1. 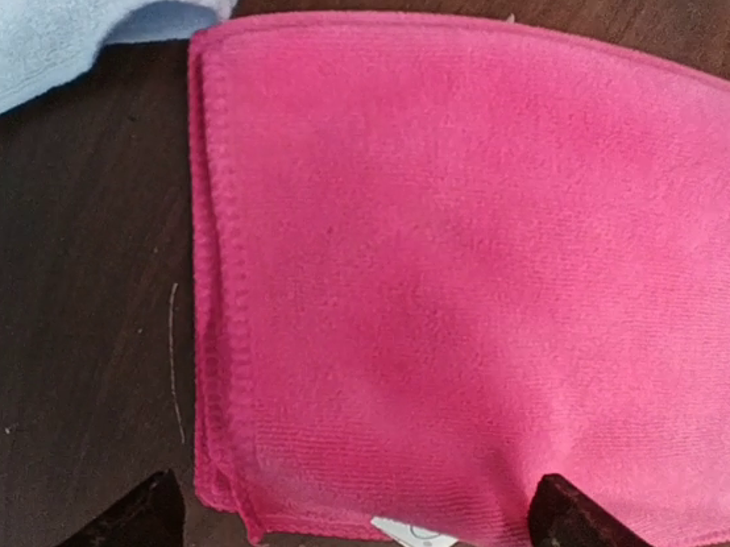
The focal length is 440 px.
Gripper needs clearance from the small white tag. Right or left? left
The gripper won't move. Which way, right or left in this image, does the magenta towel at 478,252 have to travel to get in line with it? left
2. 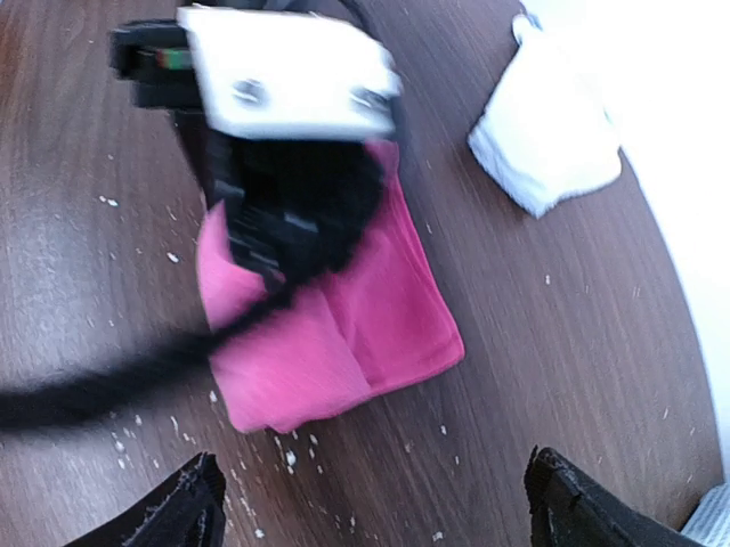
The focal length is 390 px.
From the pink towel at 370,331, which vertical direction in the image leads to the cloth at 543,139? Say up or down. up
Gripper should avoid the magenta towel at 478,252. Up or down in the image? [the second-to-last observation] down
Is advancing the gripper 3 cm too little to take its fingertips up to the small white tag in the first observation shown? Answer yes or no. no
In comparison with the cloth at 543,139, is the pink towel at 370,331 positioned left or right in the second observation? left
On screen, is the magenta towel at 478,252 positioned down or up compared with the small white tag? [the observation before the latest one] up
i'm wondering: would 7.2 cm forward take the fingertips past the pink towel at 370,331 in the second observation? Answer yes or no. no
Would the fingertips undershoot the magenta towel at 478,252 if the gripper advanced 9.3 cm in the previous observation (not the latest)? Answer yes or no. no
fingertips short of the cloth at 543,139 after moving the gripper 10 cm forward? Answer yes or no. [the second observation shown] yes
